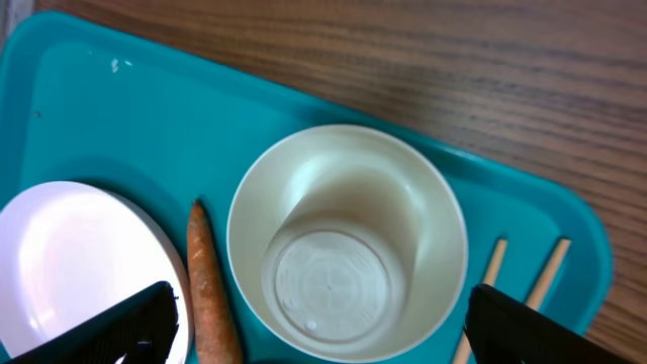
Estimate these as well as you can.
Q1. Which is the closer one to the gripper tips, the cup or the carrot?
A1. The cup

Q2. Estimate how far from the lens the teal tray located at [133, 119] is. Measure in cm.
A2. 23.2 cm

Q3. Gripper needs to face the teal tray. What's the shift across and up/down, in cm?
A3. Left: 13.4 cm, up: 1.4 cm

